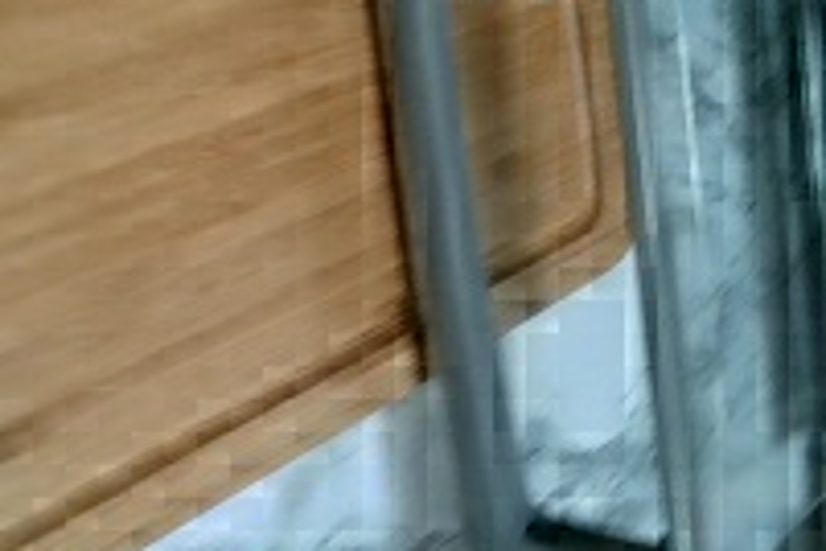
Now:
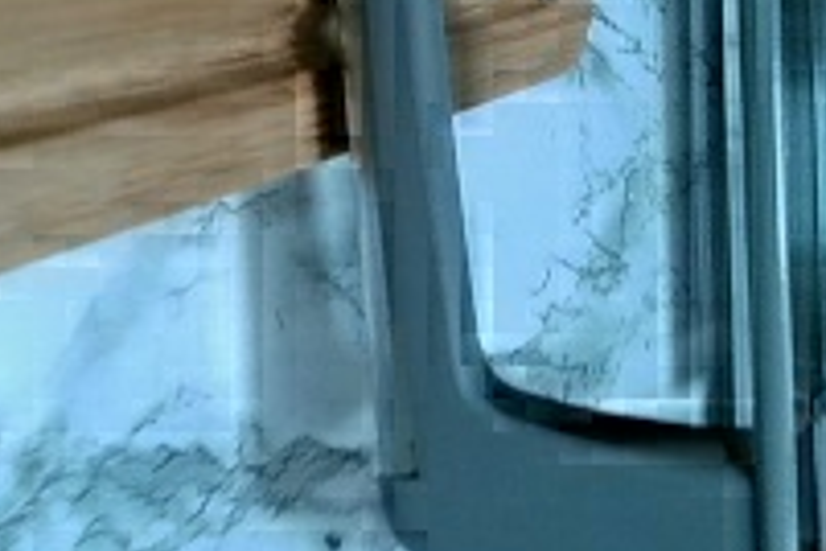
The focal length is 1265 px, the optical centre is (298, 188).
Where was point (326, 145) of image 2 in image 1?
[418, 378]
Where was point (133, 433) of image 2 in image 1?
[321, 546]
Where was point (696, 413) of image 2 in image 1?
[790, 454]
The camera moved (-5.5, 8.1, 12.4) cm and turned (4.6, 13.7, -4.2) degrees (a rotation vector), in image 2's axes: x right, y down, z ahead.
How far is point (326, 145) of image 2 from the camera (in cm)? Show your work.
Same point in image 1: (418, 378)
Lens distortion: small
Without the rotation = (418, 378) rotated by (-4.6, -13.7, 4.2) degrees = (95, 483)
Shift in y = 483 − 145 = 338 px
Pixels from centre = 483 − 188 = 295 px
Depth = (focal length × move down − pixels from centre × move ahead) ÷ shift = (1265 × 8.1 − 295 × 12.4) ÷ 338 = (10246.5 − 3658) ÷ 338 = 6588.5 ÷ 338 = 19.5 cm
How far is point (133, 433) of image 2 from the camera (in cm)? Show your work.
Same point in image 1: (321, 546)
Lens distortion: small
Without the rotation = (321, 546) rotated by (-4.6, -13.7, 4.2) degrees = (-22, 660)
Shift in y = 660 − 433 = 227 px
Pixels from centre = 660 − 188 = 472 px
Depth = (focal length × move down − pixels from centre × move ahead) ÷ shift = (1265 × 8.1 − 472 × 12.4) ÷ 227 = (10246.5 − 5852.8) ÷ 227 = 4393.7 ÷ 227 = 19.4 cm
